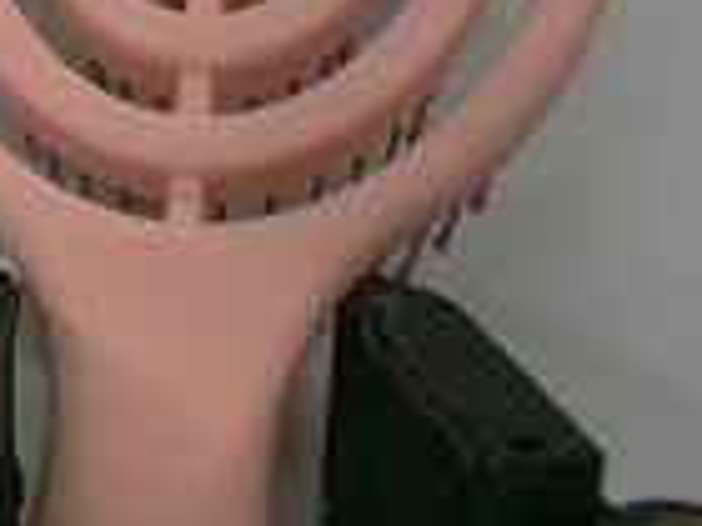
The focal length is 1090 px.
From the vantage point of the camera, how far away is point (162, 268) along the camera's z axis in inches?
3.26

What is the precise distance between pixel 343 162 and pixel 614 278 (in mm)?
53

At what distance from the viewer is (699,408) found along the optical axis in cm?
12.8

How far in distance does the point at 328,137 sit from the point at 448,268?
0.046 meters

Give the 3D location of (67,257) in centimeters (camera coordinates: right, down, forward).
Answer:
(-2.2, 0.0, 8.2)

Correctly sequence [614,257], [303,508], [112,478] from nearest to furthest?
1. [112,478]
2. [303,508]
3. [614,257]

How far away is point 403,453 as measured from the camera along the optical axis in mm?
81

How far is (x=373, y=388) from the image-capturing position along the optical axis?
0.084 metres

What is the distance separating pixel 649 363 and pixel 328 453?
4.9cm

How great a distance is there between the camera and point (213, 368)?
81 millimetres

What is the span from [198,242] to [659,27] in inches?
3.34

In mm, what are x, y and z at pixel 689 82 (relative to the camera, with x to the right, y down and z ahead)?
(39, -22, 145)

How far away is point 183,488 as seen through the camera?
0.078m

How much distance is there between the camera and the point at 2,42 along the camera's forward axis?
85mm

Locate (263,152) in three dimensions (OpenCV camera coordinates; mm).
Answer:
(-7, -8, 85)

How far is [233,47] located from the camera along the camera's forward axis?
0.086 m

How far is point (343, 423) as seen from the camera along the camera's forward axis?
0.089 m

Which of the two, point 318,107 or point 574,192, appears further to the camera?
point 574,192

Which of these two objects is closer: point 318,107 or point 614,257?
point 318,107

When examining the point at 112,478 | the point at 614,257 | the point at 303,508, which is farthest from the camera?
the point at 614,257

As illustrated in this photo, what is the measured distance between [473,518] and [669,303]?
0.220 feet
